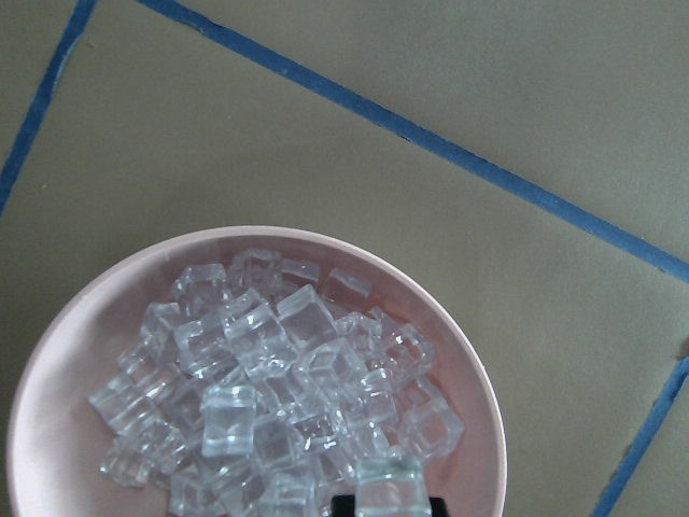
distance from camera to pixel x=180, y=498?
Around 249 millimeters.
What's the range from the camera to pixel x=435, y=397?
I'd estimate 246 millimeters.
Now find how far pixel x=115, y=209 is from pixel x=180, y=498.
Straight line: 161 millimeters.
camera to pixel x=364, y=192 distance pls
Around 289 millimeters.
